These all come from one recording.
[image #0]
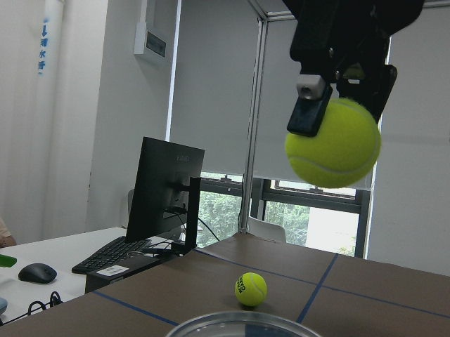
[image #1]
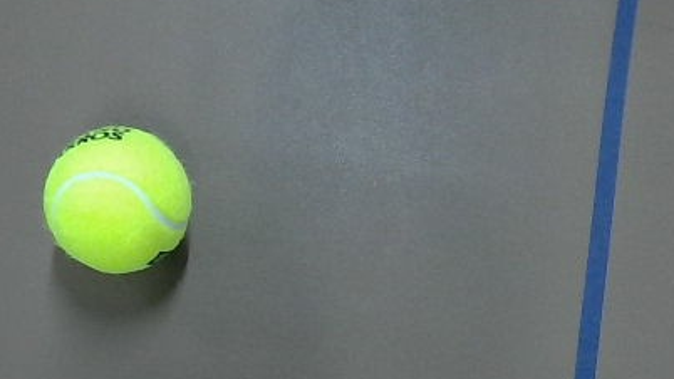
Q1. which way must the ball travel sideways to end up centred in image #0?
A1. Left

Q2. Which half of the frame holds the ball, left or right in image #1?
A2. Left

